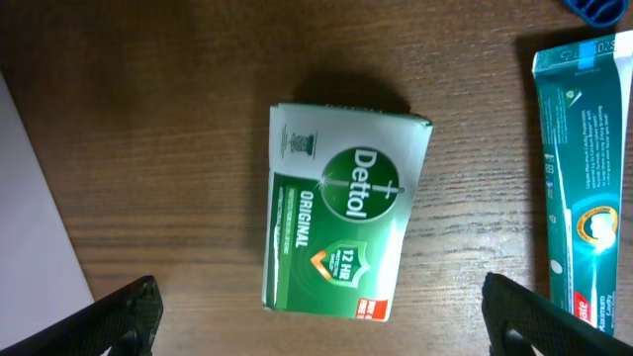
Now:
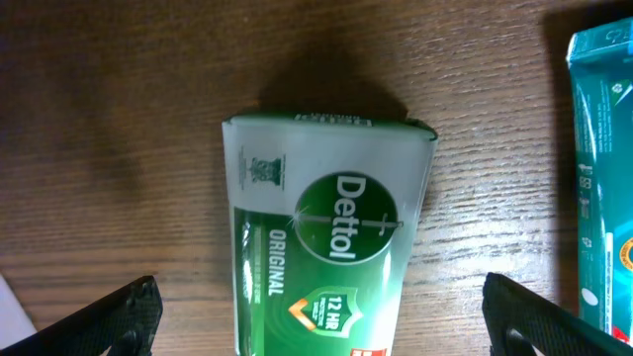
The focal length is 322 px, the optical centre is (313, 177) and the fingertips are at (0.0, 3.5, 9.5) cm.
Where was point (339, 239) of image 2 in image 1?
[354, 200]
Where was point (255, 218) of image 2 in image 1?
[290, 180]
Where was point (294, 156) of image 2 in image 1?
[324, 133]
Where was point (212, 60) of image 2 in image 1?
[260, 63]
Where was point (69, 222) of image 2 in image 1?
[130, 191]
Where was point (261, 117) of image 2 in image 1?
[300, 104]
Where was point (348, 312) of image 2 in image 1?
[358, 264]
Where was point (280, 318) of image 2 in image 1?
[303, 268]
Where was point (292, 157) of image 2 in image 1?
[322, 134]
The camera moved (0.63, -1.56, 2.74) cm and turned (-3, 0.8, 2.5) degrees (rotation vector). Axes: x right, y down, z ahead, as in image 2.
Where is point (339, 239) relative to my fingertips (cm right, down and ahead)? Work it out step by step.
In image 1: (354, 200)
Lens distortion: small
Without the rotation = (354, 200) rotated by (3, -0.8, -2.5) degrees = (350, 181)
Shift in y = 181 - 239 = -58 px
Pixels from centre = 181 - 177 = 4 px
Depth = (focal length * move down - pixels from centre * move ahead) / shift = (322 * (-1.56) - 4 * 2.74) / (-58) = (-502.32 - 10.96) / (-58) = -513.28 / (-58) = 8.8 cm
Right of the camera = (x - centre x) * depth / focal length = (339 - 313) * 8.8 / 322 = 0.7 cm
Down from the camera = (y - centre y) * depth / focal length = (239 - 177) * 8.8 / 322 = 1.7 cm
Offset = (right, down, depth) - fingertips = (0.7, 1.7, 8.8) - (0.0, 3.5, 9.5) = (0.7, -1.8, -0.7) cm
Between the fingers? no
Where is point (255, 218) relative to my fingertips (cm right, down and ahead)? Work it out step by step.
In image 1: (290, 180)
Lens distortion: small
Without the rotation = (290, 180) rotated by (3, -0.8, -2.5) degrees = (285, 164)
Shift in y = 164 - 218 = -54 px
Pixels from centre = 164 - 177 = -13 px
Depth = (focal length * move down - pixels from centre * move ahead) / shift = (322 * (-1.56) - (-13) * 2.74) / (-54) = (-502.32 - (-35.62)) / (-54) = -466.7 / (-54) = 8.6 cm
Right of the camera = (x - centre x) * depth / focal length = (255 - 313) * 8.6 / 322 = -1.5 cm
Down from the camera = (y - centre y) * depth / focal length = (218 - 177) * 8.6 / 322 = 1.1 cm
Offset = (right, down, depth) - fingertips = (-1.5, 1.1, 8.6) - (0.0, 3.5, 9.5) = (-1.5, -2.4, -0.9) cm
Between the fingers? no
